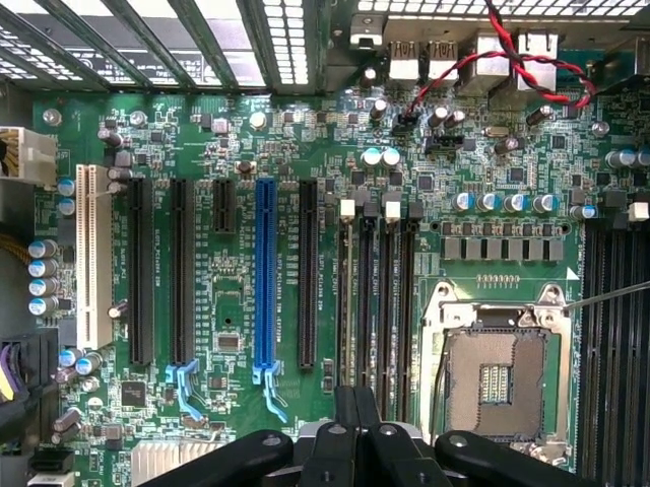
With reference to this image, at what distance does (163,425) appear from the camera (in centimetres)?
20.2

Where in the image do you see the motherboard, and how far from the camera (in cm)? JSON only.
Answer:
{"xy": [305, 131], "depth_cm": 19.8}

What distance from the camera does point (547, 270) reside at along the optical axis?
20.2 cm

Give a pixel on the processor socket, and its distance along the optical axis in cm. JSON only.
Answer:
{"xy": [501, 370], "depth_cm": 20.2}

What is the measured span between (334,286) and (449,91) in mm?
112

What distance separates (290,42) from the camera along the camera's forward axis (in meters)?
0.143

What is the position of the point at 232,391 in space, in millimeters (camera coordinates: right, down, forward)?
(-47, 72, 202)

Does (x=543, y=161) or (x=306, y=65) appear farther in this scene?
(x=543, y=161)

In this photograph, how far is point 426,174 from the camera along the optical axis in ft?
0.655

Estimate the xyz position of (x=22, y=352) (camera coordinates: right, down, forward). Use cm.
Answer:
(-13.3, 4.6, 17.5)

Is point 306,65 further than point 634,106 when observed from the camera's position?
No

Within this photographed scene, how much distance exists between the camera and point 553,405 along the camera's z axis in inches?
8.02

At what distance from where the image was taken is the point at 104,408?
201 mm

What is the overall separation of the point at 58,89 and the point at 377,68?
156 millimetres

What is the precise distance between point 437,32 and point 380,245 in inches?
3.84

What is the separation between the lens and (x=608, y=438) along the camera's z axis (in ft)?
0.666

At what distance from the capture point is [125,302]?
0.195 metres

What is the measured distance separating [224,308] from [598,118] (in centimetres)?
21.2
